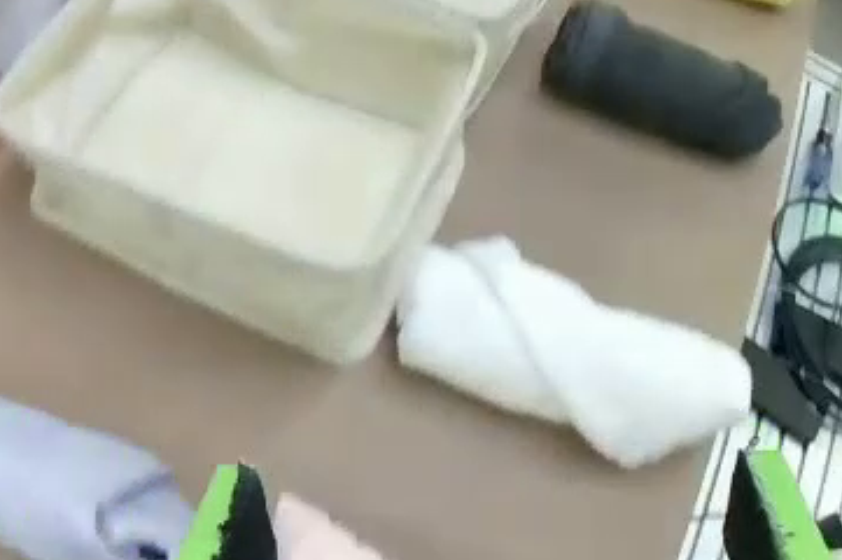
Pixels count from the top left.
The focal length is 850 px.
[request] What's the actual width across the dark grey towel located at (x=614, y=66) in centimetres?
[reply] Approximately 8.5cm.
